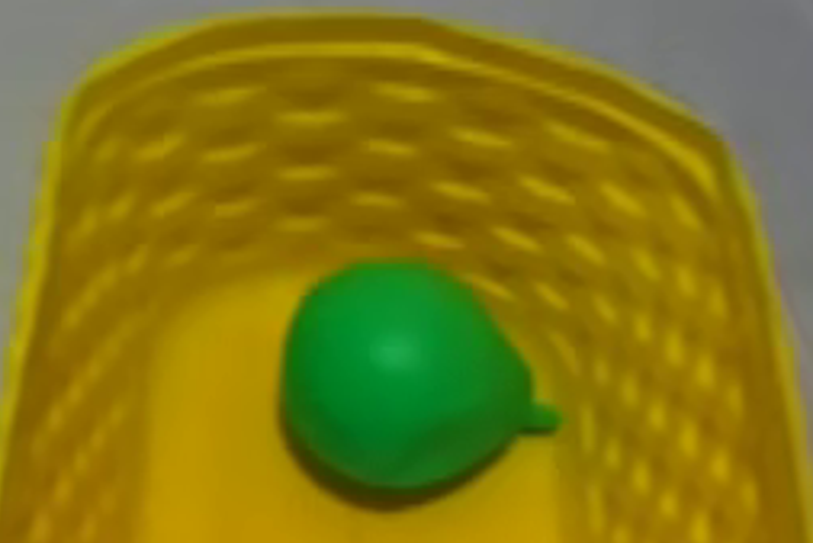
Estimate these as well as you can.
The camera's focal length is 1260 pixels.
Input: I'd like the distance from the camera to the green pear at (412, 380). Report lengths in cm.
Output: 32.9 centimetres.
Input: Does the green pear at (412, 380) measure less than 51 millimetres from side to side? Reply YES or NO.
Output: NO.
